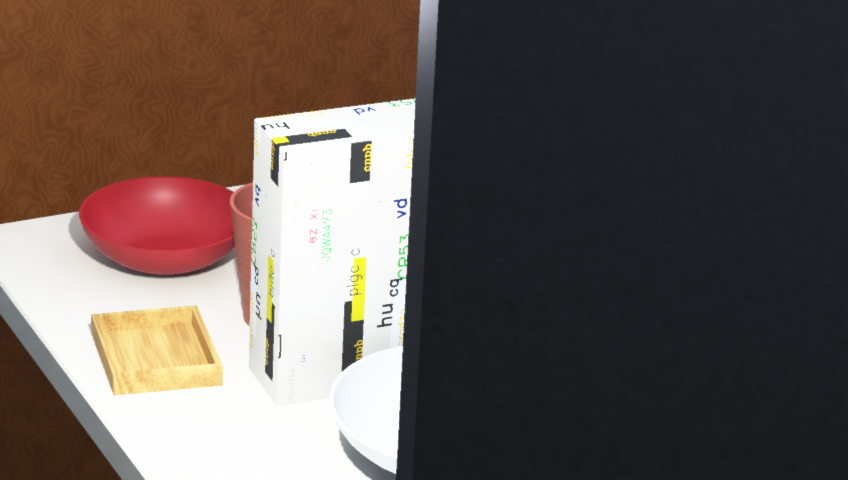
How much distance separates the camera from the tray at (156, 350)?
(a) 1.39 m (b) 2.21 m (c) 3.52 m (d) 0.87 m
b
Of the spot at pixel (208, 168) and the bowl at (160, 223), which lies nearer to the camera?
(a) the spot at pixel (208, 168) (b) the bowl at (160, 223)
b
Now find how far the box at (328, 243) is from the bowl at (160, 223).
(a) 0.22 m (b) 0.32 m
b
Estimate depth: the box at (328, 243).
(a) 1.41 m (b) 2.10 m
b
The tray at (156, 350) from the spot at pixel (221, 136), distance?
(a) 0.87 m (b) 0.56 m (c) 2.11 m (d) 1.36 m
b
